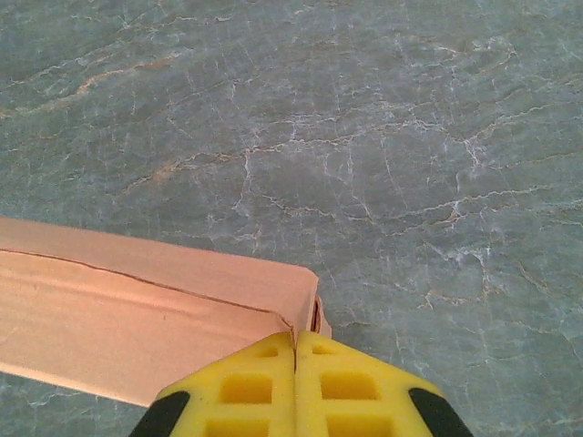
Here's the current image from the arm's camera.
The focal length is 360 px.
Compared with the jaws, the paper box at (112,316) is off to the left.
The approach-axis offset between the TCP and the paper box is 11 millimeters.
